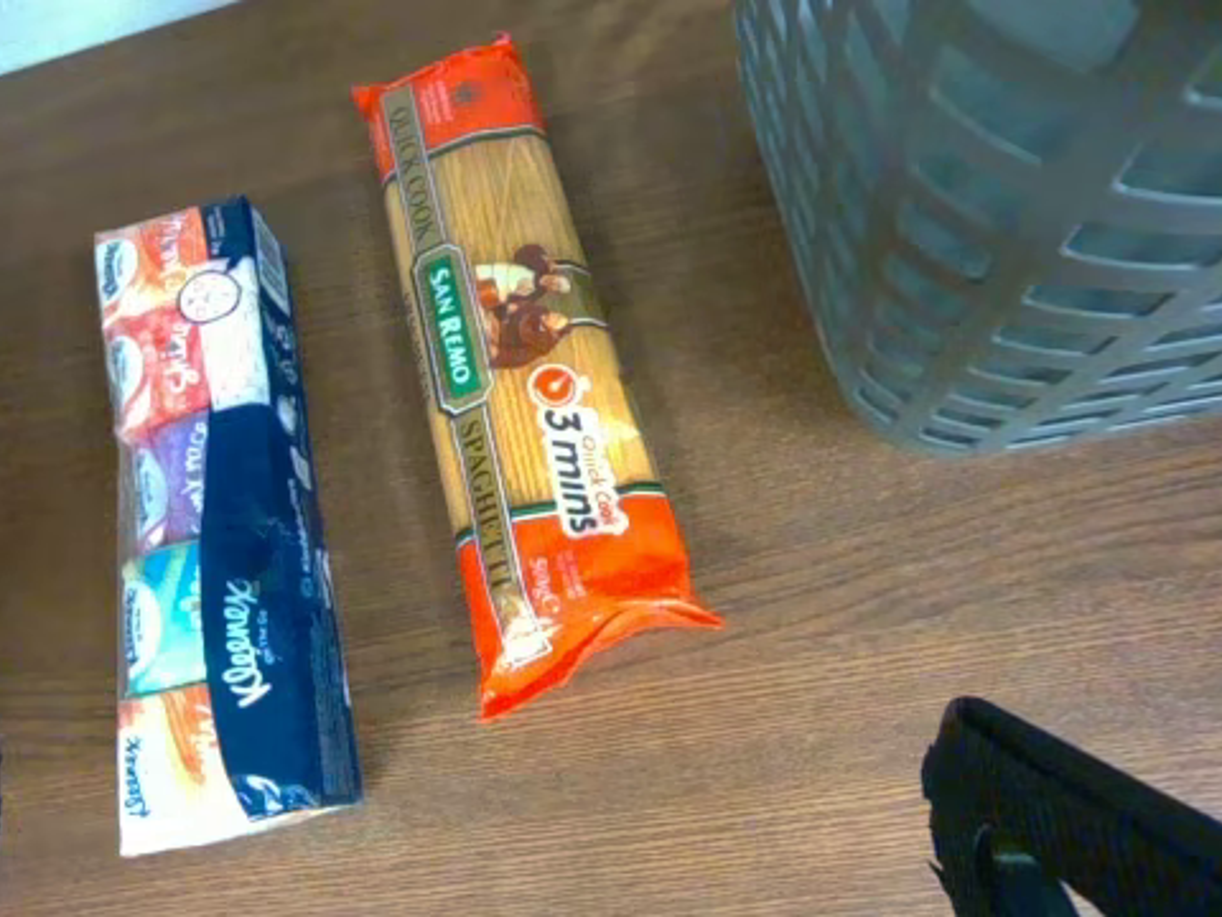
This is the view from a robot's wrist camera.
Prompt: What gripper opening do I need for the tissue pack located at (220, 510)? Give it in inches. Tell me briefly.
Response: I'd estimate 3.0 inches.

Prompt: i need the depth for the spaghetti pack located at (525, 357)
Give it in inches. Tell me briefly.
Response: Looks like 13.2 inches.

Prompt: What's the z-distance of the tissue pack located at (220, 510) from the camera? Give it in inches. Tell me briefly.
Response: About 12.4 inches.

